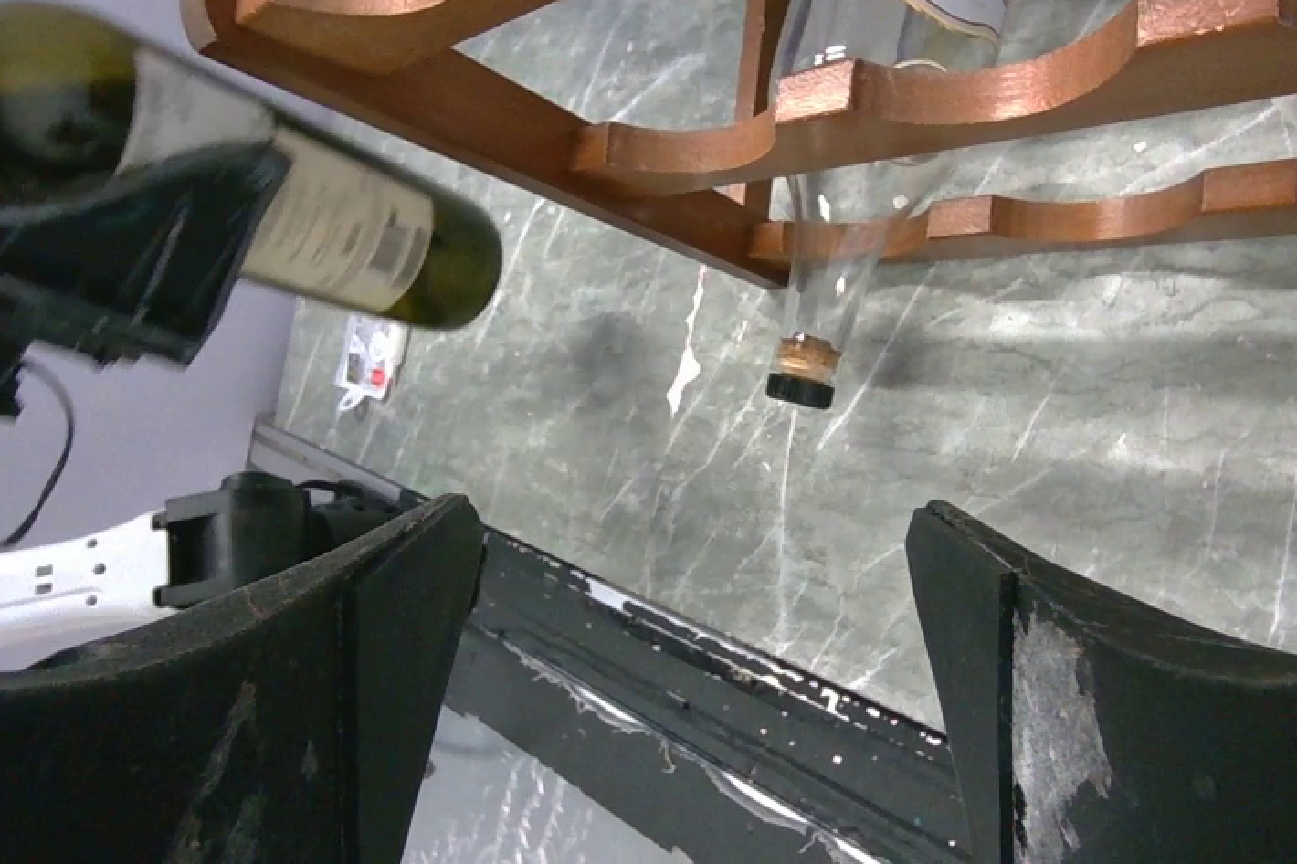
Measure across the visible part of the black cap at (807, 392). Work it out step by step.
Actual size ≈ 2.7 cm
Edges: (768, 383), (832, 399)
Size in pixels = √((832 − 768)² + (399 − 383)²) = 66 px
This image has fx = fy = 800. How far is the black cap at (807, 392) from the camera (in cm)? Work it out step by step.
Depth = focal length × actual size / size in pixels = 800 × 2.7 / 66 = 32.7 cm
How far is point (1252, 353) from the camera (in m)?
0.279
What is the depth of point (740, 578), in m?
0.404
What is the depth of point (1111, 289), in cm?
31.0
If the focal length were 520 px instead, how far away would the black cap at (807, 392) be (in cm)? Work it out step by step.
Depth = focal length × actual size / size in pixels = 520 × 2.7 / 66 = 21.3 cm
